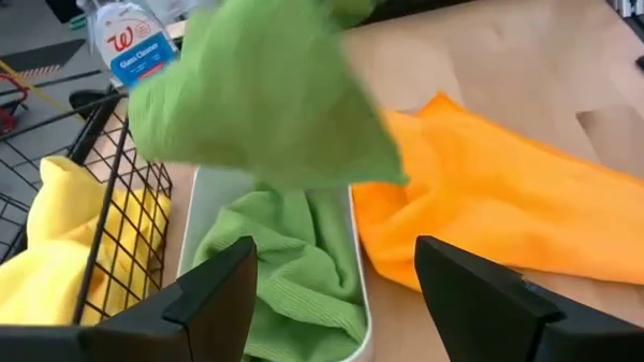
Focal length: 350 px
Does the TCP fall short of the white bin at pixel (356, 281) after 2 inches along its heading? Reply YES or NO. YES
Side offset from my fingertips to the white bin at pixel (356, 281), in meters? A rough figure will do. 0.03 meters to the right
